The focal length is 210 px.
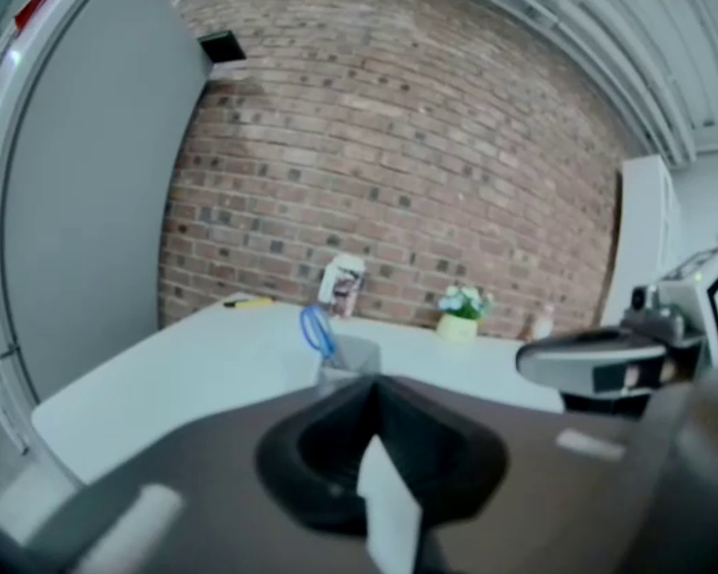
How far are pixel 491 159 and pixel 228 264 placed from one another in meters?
0.984

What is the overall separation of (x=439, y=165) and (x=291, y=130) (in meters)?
0.492

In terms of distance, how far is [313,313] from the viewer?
28.5 cm

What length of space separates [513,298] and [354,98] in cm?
94.1

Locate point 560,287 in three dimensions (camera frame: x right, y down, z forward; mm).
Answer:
(940, 15, 734)

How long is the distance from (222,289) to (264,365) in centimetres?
44.5

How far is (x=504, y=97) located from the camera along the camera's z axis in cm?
53.4

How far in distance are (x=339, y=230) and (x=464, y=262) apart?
43.7 cm

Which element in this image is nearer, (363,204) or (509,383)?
(509,383)

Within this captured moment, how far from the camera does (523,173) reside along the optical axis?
2.000 feet

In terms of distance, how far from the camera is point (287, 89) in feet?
1.649

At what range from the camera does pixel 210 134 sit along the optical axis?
51.7cm

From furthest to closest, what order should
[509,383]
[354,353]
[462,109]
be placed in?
[462,109], [509,383], [354,353]

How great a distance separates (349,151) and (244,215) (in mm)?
383

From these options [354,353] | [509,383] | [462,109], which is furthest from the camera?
[462,109]

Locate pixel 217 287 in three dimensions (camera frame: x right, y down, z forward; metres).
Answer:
(-0.472, 0.005, 0.630)

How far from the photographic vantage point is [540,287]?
720mm

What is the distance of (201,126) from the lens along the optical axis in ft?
1.658

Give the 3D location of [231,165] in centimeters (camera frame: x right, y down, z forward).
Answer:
(-41.3, -38.2, 55.0)

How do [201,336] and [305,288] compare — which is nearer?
[201,336]

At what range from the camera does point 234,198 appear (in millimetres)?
575

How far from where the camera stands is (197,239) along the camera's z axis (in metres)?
0.592

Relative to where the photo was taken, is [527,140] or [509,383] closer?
[509,383]
